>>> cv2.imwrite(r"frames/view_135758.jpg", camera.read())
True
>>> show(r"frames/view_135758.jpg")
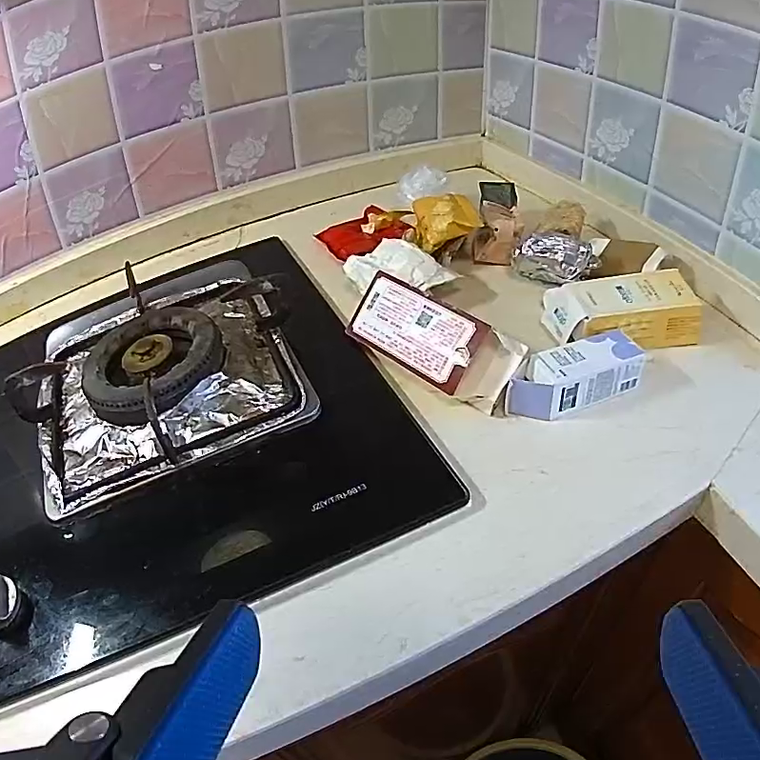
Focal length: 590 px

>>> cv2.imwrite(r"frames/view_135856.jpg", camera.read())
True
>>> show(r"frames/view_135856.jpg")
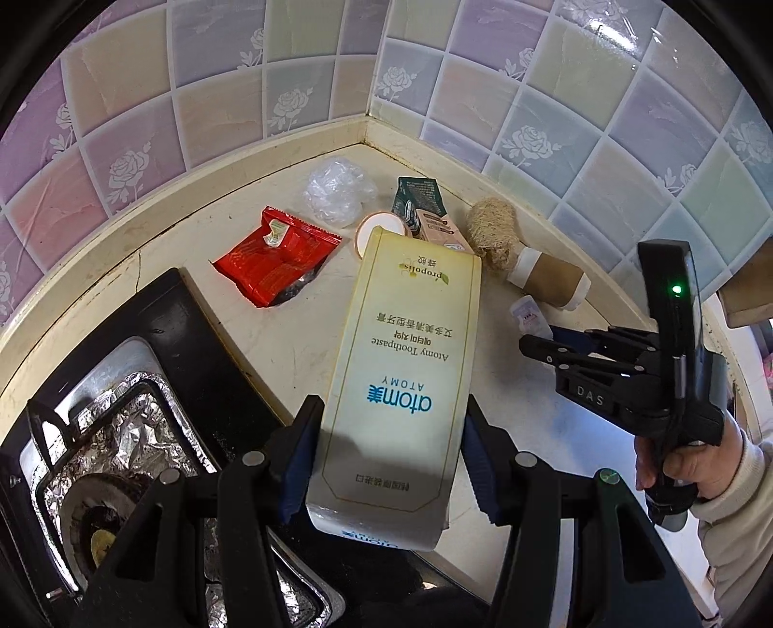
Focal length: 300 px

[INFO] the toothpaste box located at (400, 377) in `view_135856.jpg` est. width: 49 mm
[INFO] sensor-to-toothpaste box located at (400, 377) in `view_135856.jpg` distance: 103 mm
